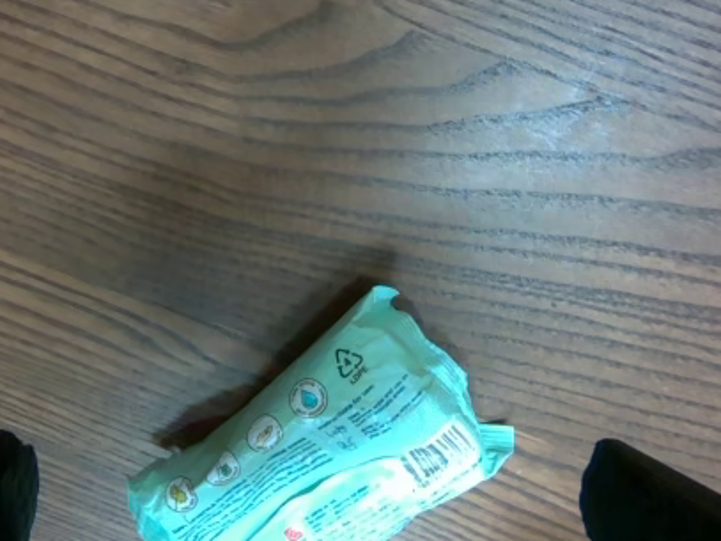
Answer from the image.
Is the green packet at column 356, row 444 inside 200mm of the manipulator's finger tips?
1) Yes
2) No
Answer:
1
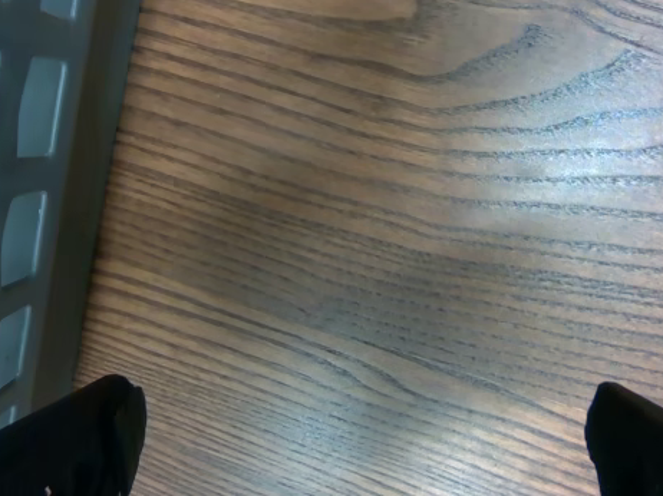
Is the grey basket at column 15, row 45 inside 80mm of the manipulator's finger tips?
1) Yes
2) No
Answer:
2
